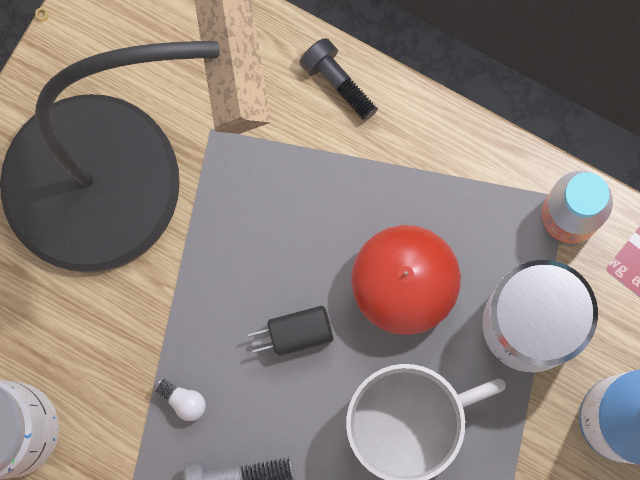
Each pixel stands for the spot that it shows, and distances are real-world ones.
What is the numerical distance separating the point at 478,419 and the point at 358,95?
266 millimetres

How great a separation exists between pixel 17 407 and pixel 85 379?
4.24 inches

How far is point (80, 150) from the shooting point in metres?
1.100

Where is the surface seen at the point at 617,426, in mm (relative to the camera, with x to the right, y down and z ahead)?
(197, 123, 930)

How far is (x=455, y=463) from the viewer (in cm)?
106.8

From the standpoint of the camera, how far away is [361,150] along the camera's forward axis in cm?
110.6

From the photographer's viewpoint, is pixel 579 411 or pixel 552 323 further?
pixel 579 411

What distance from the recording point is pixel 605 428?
0.941 m

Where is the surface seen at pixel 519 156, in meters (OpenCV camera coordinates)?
(0.156, -0.065, 1.098)

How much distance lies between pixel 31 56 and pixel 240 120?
0.395m

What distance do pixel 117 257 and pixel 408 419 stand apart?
256 mm

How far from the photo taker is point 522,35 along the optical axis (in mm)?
1880

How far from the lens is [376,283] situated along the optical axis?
1019 millimetres

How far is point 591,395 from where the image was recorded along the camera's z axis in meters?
1.028

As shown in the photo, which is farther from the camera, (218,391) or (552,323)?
(218,391)

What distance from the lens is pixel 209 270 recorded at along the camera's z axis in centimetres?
109.9

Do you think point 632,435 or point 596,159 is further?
point 596,159
